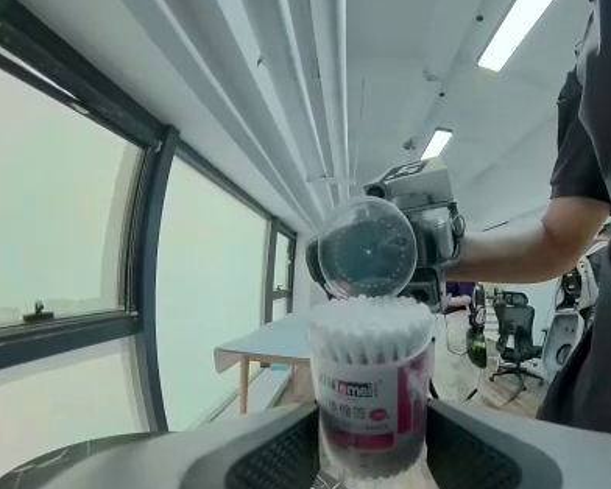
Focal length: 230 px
please estimate depth for the spot at (229, 232)
Answer: Roughly 1.94 metres.
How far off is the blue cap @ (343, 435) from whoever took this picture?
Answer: I'd need a view that shows the blue cap, and this one doesn't.
How far is the spot at (324, 425) from me, looking through this camera?
Answer: About 0.09 metres from the camera.
